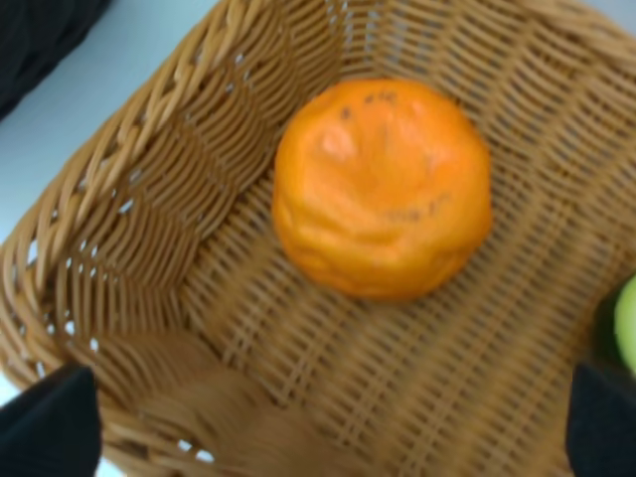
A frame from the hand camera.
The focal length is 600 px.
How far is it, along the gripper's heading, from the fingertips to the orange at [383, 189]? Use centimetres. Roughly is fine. 6 cm
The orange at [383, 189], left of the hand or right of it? right
